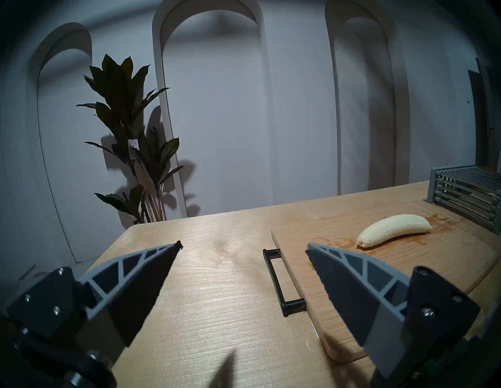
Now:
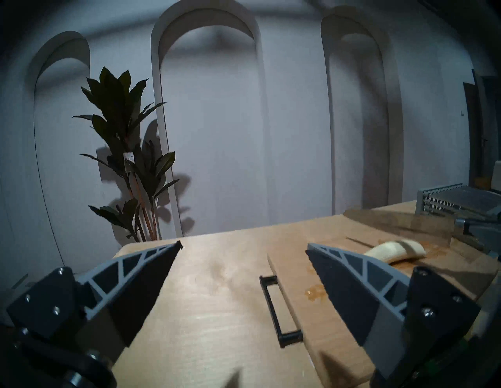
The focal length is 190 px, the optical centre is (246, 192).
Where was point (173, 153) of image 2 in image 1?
[177, 139]
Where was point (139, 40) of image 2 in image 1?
[140, 28]
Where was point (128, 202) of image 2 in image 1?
[134, 188]
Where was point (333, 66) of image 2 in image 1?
[338, 50]
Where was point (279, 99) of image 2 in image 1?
[283, 83]
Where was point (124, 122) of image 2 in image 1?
[128, 109]
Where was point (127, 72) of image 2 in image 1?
[129, 58]
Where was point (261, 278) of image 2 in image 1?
[265, 251]
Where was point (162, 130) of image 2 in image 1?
[166, 116]
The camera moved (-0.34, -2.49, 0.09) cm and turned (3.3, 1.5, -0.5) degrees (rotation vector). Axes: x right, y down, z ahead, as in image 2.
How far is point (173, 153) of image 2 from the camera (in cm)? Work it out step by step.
Match in image 1: (177, 139)
Lens distortion: small
With the camera's turn undone = (177, 139) rotated by (-3.3, -1.5, 0.5) degrees = (173, 150)
Shift in y = 150 - 153 = -3 px, too small to triangulate
Estimated depth ~ 125.7 cm
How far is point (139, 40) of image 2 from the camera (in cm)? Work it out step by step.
Match in image 1: (140, 28)
Lens distortion: too large to triangulate
Estimated depth ~ 114.8 cm
